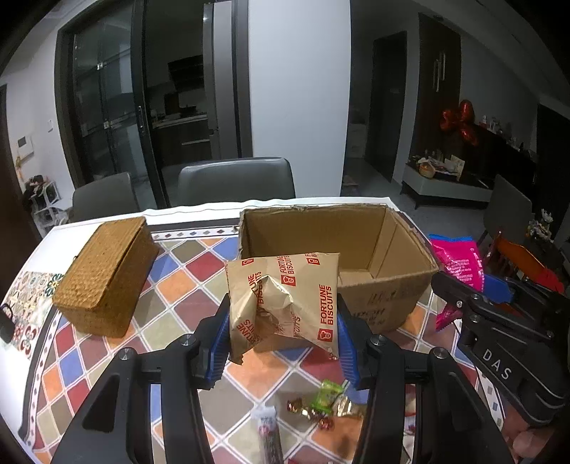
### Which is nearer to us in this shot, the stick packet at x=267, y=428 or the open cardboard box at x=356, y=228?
stick packet

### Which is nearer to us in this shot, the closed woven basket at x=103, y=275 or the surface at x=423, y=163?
closed woven basket at x=103, y=275

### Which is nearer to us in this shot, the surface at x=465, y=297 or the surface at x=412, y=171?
surface at x=465, y=297

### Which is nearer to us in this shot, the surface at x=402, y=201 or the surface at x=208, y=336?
surface at x=208, y=336

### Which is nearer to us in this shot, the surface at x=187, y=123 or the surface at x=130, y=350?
surface at x=130, y=350

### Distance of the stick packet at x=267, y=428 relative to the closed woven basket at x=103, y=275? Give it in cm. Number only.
33.9

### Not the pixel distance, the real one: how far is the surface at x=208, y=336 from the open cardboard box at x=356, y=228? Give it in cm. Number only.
30.6

